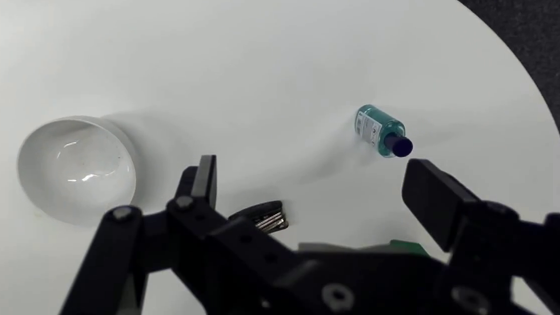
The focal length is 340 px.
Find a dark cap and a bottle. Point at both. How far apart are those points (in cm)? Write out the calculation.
Dark cap: pixel (397, 142), depth ≈ 39.2 cm
Bottle: pixel (379, 128), depth ≈ 42.2 cm
Gap across the image ≈ 1.8 cm
Depth gap = 42.2 − 39.2 = 3.0 cm
Distance = √(gap across the image² + depth gap²) = √(1.8² + 3.0²) = 3.5 cm
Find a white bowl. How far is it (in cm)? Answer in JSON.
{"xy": [77, 175], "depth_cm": 50.4}
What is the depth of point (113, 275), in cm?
8.3
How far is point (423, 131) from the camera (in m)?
0.510
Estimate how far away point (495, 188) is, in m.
0.535
